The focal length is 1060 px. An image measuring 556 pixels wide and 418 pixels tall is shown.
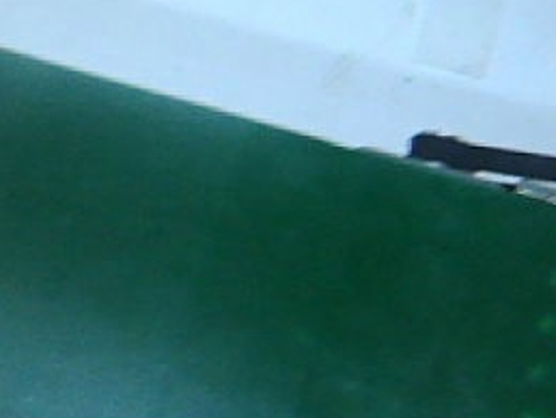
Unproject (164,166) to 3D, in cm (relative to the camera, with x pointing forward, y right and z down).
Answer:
(32.7, -3.5, -1.3)

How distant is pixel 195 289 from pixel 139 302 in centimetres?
1.6

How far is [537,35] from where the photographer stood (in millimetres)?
419

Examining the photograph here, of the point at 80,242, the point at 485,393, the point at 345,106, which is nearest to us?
the point at 485,393

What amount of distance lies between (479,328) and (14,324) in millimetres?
133

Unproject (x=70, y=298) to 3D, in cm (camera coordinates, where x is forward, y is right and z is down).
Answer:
(31.3, -6.0, 2.6)

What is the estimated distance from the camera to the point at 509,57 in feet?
1.362

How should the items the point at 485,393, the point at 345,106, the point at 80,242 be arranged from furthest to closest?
the point at 345,106
the point at 80,242
the point at 485,393

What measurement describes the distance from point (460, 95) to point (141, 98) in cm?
13.6

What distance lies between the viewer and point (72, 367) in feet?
0.999

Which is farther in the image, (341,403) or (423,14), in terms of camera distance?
(423,14)

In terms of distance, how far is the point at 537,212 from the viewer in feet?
1.020

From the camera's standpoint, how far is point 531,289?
0.992 ft

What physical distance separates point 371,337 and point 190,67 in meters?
0.164

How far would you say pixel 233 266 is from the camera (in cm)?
31.3

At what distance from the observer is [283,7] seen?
0.432 metres

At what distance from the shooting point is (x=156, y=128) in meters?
0.332

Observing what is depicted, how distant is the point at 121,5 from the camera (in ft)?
1.434

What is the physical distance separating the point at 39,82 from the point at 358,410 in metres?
0.145

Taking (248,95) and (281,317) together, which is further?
(248,95)

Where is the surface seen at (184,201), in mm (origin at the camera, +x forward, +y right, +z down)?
(322, -28, -2)

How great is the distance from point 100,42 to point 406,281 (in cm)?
18.6
